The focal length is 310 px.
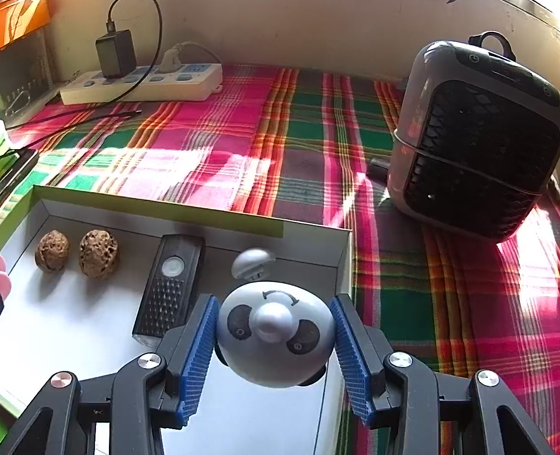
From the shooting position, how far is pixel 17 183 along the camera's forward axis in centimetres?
23.1

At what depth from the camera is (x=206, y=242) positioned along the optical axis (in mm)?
189

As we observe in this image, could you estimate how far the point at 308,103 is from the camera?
34.4cm

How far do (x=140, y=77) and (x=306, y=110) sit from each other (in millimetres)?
227

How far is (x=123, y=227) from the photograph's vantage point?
0.638ft

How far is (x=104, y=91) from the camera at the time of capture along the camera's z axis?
34.2 cm

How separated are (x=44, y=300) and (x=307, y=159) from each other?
0.235 metres

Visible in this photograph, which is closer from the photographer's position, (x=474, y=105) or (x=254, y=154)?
(x=474, y=105)

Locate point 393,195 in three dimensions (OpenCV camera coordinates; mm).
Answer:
(82, -23, 212)

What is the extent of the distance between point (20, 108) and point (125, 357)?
518 millimetres

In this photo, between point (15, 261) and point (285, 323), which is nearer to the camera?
point (285, 323)

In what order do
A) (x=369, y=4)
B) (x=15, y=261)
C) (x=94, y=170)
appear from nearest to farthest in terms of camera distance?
(x=15, y=261), (x=94, y=170), (x=369, y=4)

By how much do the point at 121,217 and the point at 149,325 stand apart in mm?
88

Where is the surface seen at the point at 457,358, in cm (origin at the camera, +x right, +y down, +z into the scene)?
(10.5, 7.7, 14.7)

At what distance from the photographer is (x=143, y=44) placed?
0.403 m

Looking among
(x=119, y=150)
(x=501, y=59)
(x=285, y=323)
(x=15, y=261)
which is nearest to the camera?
(x=285, y=323)

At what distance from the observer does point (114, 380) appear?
66 millimetres

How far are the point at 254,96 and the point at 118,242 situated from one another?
247 mm

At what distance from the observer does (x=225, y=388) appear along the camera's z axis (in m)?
0.136

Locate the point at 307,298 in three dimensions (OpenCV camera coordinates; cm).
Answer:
(1.0, 2.6, 10.9)

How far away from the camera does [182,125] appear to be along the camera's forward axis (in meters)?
0.299

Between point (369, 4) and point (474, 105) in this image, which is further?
point (369, 4)

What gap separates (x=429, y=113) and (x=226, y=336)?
0.524 ft
